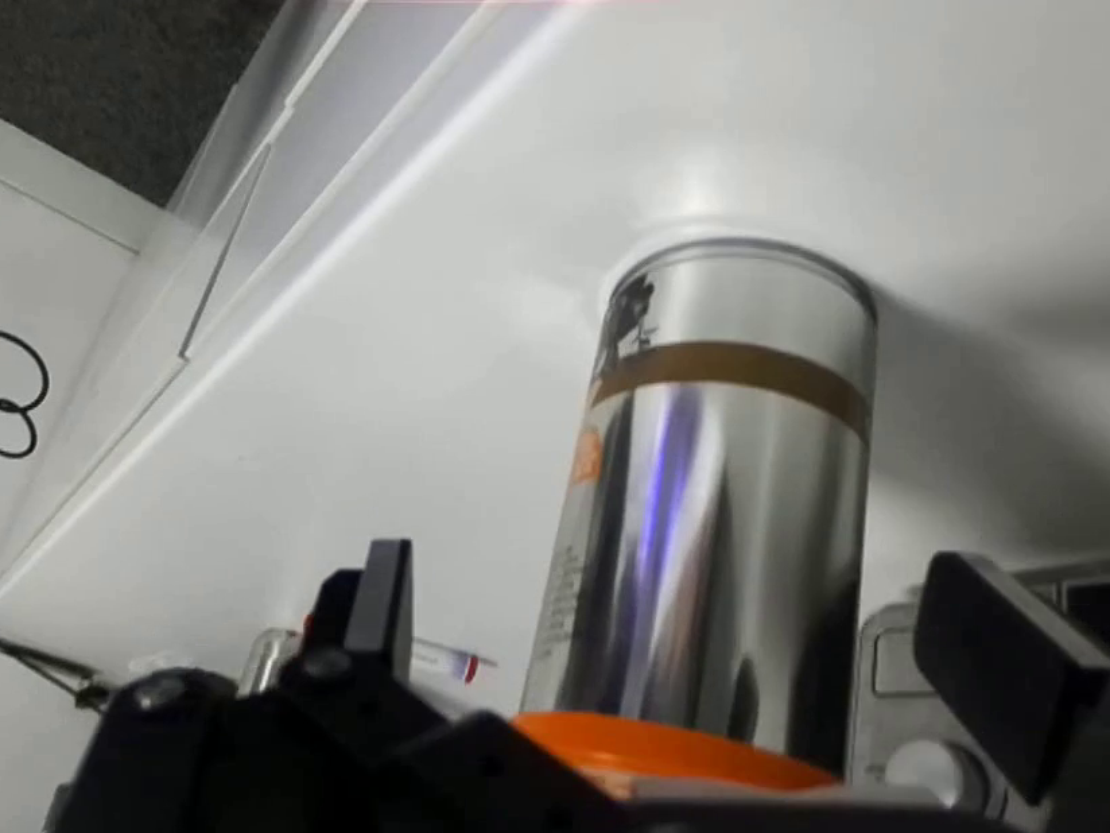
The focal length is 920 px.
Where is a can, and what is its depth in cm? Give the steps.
Position in the image: (721, 539)
Edges: (573, 461), (865, 518)
Apparent span = √((865 − 573)² + (518 − 461)²) = 298 px
Actual span ≈ 6.9 cm
Distance from the camera = focal length × actual span ÷ apparent span = 920 × 6.9 ÷ 298 = 21.3 cm
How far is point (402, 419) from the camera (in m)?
0.374
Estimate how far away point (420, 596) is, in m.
0.609
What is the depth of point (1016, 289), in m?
0.225
